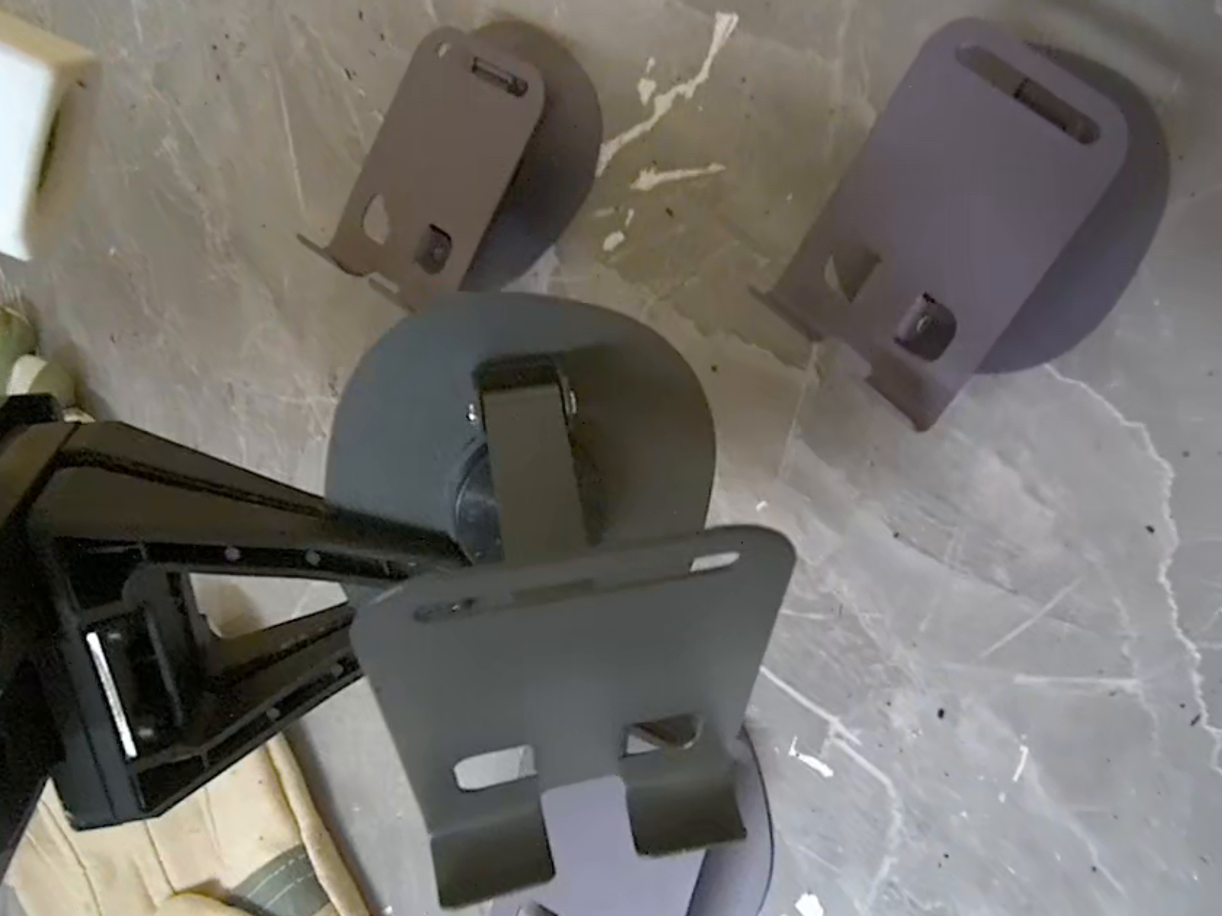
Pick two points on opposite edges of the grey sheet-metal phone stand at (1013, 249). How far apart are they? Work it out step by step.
Real size ≈ 7.5 cm
Edges: (860, 151), (1108, 309)
Size in the image = √((1108 − 860)² + (309 − 151)²) = 294 px
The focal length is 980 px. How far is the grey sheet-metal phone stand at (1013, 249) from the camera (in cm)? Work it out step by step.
Distance = focal length × real size / size in the image = 980 × 7.5 / 294 = 25.0 cm
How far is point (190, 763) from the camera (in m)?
0.18
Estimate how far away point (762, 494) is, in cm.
28.9
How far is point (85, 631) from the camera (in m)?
0.16
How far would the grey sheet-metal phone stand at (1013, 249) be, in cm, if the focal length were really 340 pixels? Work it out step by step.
Distance = focal length × real size / size in the image = 340 × 7.5 / 294 = 8.7 cm
